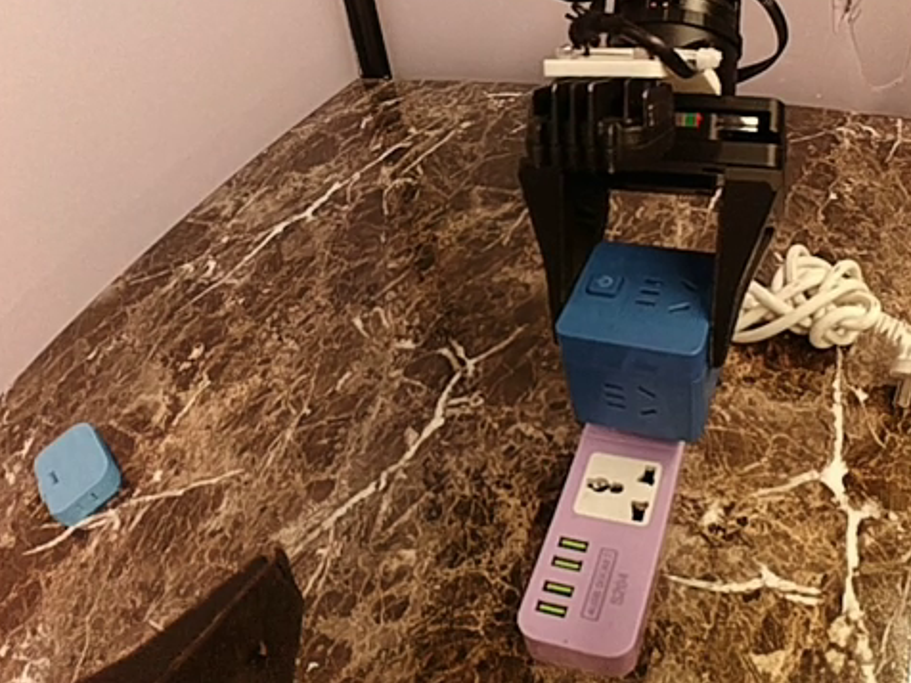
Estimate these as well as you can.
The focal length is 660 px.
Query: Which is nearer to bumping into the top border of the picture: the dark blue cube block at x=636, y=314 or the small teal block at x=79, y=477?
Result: the dark blue cube block
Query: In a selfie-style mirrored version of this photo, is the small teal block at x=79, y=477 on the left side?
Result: no
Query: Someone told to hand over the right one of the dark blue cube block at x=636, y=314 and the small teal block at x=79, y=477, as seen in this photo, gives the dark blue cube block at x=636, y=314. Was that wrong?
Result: no
